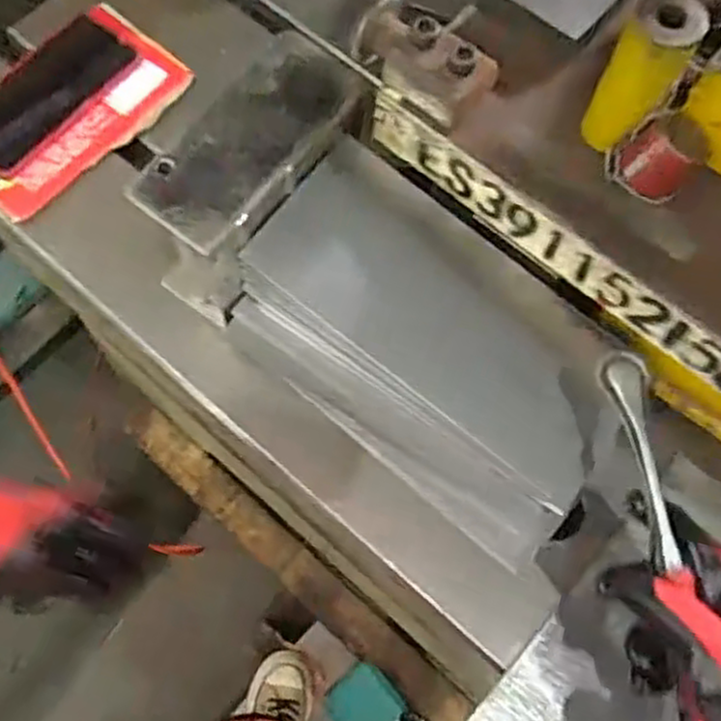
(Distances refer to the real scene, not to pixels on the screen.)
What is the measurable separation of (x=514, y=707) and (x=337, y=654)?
81.1 cm

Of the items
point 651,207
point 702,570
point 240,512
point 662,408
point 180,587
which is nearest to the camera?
point 702,570

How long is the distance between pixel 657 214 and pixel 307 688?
1.00 m

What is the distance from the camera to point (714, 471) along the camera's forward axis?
57.5 cm

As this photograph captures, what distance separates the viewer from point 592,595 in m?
0.53

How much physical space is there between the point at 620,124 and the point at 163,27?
1.491 feet

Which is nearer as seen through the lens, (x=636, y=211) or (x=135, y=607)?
(x=636, y=211)

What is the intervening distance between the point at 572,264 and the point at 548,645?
256 millimetres

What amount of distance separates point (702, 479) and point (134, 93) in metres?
0.56

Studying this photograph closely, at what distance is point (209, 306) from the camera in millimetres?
600

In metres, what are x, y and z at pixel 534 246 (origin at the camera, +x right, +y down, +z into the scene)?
(0.119, -0.078, 0.528)

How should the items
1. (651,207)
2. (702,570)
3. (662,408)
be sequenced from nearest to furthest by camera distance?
1. (702,570)
2. (651,207)
3. (662,408)

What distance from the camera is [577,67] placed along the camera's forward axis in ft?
1.70

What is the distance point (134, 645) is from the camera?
1.38 m

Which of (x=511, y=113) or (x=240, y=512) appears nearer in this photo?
(x=511, y=113)

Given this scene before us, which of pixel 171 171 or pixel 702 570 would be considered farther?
pixel 171 171

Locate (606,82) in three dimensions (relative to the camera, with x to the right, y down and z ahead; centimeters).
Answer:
(14.9, -16.8, 47.1)

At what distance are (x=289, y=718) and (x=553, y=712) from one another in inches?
32.06

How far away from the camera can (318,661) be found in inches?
50.16

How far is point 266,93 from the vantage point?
509mm

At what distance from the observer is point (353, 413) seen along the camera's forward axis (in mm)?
553

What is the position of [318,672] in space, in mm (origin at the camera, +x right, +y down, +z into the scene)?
(-70, 518, 1257)

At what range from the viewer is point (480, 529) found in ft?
1.78
